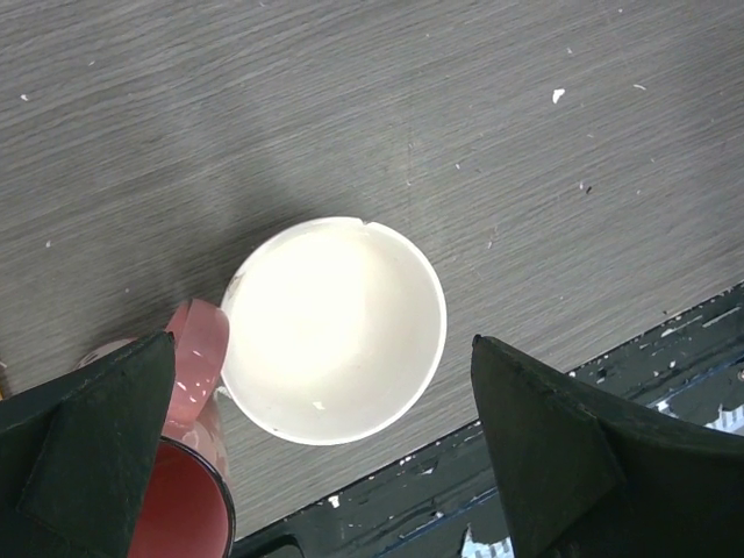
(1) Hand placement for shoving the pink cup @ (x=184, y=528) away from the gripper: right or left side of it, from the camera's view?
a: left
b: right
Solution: b
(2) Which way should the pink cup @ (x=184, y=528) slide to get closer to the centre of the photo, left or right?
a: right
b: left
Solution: a
